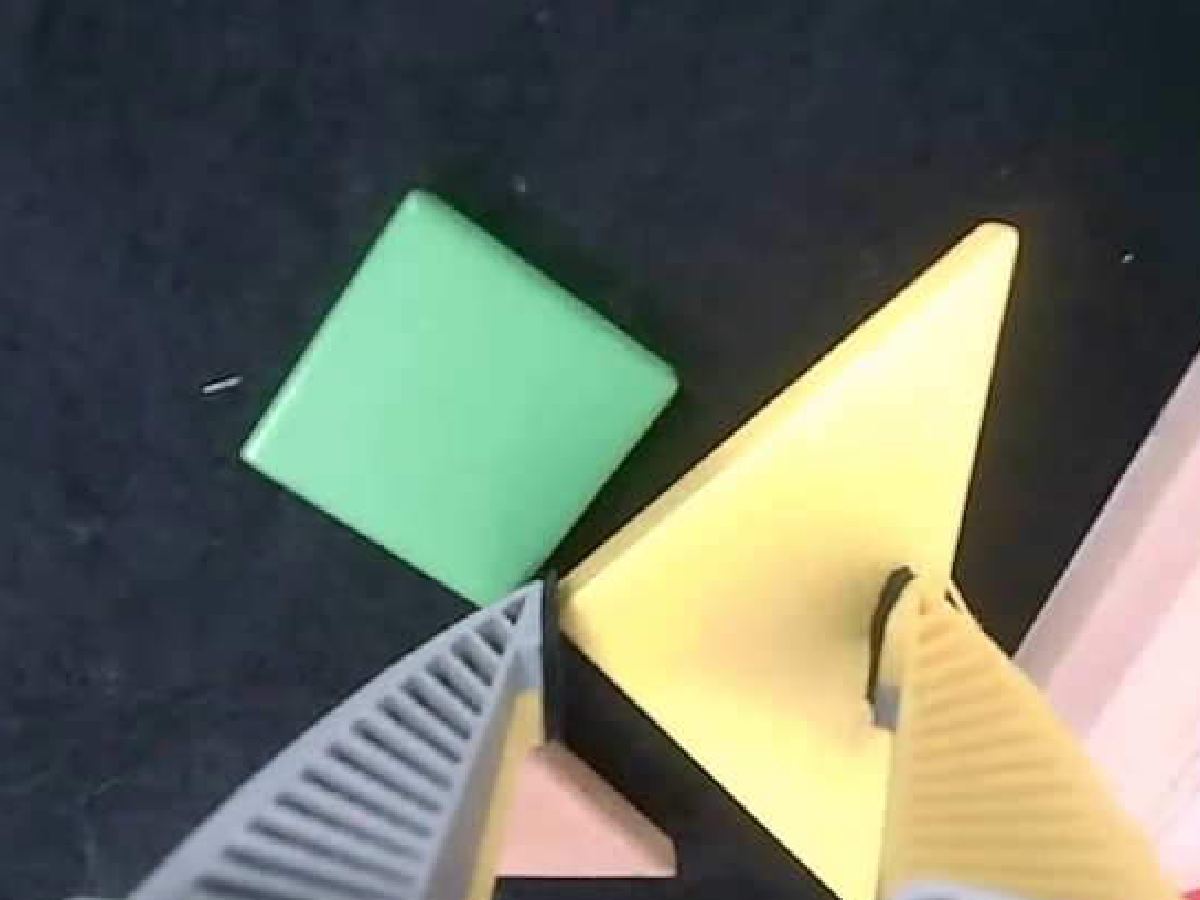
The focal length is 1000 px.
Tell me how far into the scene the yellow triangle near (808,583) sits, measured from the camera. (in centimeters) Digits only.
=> 11.8
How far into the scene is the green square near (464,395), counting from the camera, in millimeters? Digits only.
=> 110
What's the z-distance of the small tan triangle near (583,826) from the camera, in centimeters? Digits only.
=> 13.1
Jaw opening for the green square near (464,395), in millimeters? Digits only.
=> 35
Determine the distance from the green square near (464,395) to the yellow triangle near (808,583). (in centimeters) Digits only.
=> 4.6
